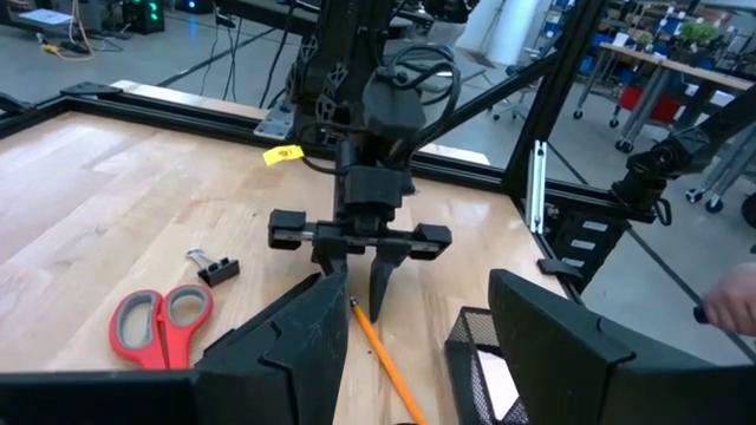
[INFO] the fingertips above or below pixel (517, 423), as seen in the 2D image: above
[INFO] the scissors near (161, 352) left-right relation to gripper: left
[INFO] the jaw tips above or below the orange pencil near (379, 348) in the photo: above
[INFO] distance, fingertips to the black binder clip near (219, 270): 29.3 centimeters
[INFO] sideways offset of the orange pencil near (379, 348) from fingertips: 1.2 centimeters left
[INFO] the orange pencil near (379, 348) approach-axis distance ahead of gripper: 17.4 centimeters
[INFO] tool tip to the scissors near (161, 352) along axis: 12.5 centimeters
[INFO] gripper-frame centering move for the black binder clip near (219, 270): 16.1 centimeters left, 11.3 centimeters down
